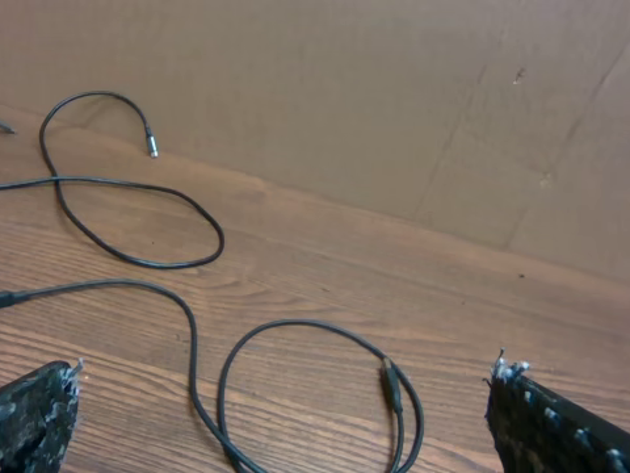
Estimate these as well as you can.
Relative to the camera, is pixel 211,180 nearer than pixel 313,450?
No
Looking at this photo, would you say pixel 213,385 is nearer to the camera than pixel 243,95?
Yes
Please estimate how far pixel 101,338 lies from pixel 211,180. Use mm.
I get 311 millimetres.
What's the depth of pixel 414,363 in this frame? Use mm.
Roughly 376 millimetres from the viewpoint.
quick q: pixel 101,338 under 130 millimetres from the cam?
No
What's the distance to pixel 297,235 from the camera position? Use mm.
Pixel 297,235 sits about 509 millimetres away.
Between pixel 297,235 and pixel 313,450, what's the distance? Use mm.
Roughly 273 millimetres.
